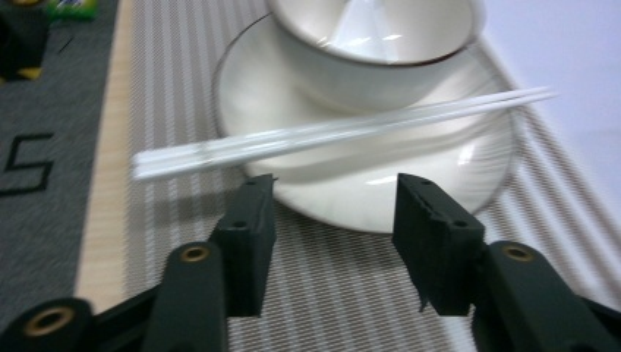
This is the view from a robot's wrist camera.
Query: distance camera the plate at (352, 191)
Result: About 18.6 centimetres.
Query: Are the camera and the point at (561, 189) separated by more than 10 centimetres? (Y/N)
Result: Y
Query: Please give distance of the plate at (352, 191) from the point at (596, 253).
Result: Approximately 15.3 centimetres.
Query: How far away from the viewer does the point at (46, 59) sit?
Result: Close to 106.7 centimetres.
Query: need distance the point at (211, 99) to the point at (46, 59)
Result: Looks like 123.1 centimetres.
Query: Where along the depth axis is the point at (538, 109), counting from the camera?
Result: The depth is 24.5 centimetres.
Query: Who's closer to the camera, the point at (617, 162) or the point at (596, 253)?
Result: The nearer one is the point at (596, 253).
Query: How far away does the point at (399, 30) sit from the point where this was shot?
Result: The depth is 21.4 centimetres.
